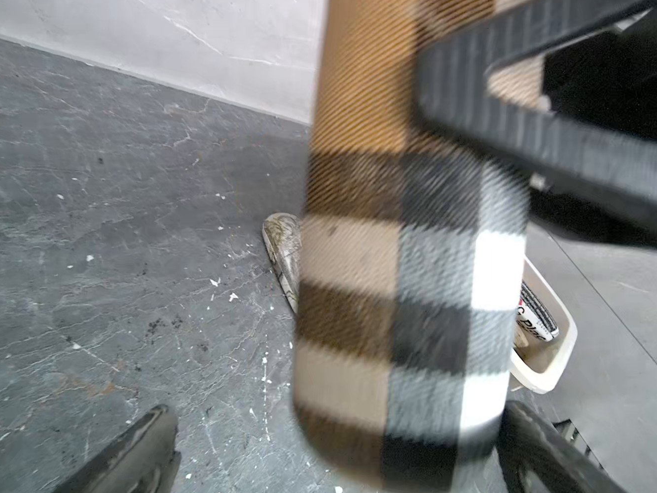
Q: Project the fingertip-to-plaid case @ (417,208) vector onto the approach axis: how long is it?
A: approx. 6 mm
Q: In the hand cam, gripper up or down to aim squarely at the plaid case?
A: up
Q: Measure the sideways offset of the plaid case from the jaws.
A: 17 mm right
